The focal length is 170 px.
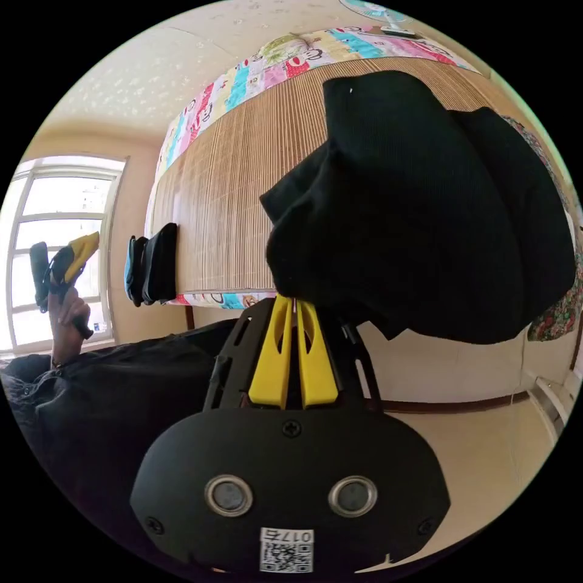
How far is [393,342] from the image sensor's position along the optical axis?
35.52 inches

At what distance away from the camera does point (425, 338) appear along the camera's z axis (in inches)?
31.41

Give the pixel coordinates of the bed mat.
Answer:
[230, 200]
